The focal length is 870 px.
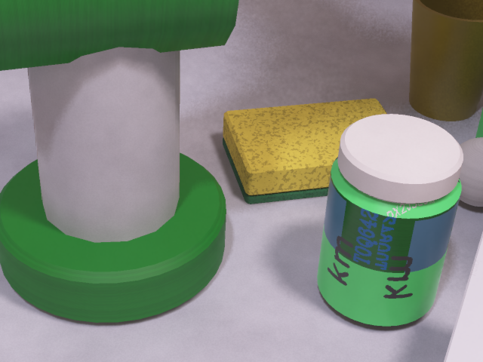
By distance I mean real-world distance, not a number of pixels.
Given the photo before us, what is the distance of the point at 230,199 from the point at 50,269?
142mm

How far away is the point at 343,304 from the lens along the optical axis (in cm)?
44.6

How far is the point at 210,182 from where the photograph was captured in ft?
1.60

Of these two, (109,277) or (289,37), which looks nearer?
(109,277)

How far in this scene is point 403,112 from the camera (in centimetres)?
62.8

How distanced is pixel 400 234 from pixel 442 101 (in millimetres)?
227

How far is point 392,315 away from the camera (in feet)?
1.45

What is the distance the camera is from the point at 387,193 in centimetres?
40.0

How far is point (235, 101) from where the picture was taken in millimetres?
630

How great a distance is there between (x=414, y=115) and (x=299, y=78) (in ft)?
0.31

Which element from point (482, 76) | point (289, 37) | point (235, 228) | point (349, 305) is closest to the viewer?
point (349, 305)

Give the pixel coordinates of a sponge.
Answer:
[289,147]

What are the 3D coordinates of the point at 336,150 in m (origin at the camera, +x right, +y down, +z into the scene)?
(0.059, -0.019, 0.537)

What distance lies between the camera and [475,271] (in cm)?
36.9

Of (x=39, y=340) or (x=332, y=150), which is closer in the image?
(x=39, y=340)

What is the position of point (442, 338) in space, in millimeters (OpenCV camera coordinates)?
(104, 82, 448)

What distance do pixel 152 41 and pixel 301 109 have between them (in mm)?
209

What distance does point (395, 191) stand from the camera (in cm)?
39.8
